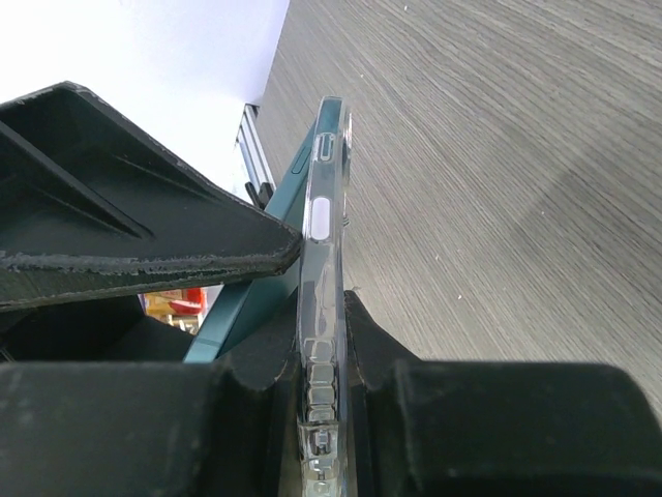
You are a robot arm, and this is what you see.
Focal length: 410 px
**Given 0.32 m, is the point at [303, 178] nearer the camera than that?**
Yes.

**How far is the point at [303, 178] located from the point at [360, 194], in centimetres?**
25.3 cm.

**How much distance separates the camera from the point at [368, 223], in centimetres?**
36.7 cm.

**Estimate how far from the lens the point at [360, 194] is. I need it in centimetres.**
38.1 cm.

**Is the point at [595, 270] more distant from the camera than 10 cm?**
Yes.

